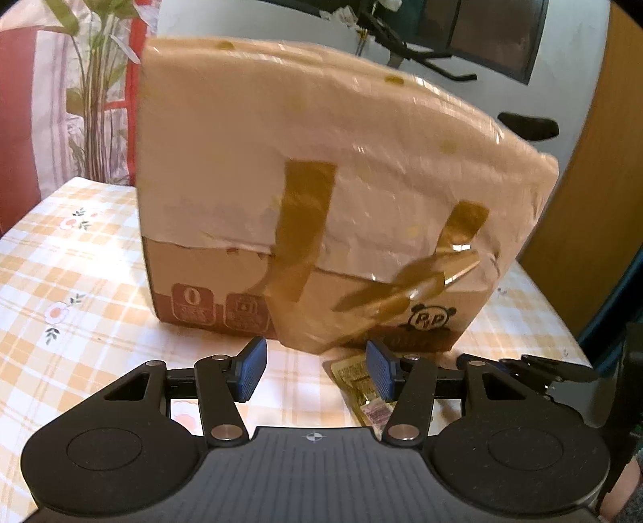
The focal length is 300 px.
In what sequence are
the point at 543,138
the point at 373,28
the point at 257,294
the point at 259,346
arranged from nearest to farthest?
the point at 259,346 → the point at 257,294 → the point at 543,138 → the point at 373,28

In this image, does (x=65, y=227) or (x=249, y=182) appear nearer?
(x=249, y=182)

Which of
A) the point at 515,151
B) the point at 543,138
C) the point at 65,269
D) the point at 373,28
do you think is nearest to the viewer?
the point at 515,151

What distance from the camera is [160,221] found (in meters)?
0.177

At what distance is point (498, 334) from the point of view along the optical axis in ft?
1.059

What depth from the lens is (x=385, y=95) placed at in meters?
0.132

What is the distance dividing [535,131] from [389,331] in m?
0.958

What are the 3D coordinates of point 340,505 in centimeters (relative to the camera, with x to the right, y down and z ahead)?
(0.4, 4.0, 4.0)

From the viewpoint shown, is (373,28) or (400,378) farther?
(373,28)

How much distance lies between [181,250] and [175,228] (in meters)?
0.018

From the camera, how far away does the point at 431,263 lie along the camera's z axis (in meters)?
0.200

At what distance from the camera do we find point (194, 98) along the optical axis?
0.428 ft

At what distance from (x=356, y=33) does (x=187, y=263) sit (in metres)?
1.658

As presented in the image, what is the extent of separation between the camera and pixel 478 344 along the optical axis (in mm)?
302

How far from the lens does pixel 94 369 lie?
185 millimetres

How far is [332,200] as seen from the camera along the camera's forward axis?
171mm

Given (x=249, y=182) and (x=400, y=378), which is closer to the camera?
(x=400, y=378)

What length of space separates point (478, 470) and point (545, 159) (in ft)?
0.691

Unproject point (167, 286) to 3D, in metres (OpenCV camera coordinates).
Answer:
(-0.113, 0.011, 0.212)

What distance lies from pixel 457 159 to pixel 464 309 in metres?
0.142

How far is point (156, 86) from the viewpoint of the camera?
123mm

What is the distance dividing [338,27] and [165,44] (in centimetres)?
153.2

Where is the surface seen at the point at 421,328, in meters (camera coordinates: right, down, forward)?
(0.096, 0.050, 0.254)
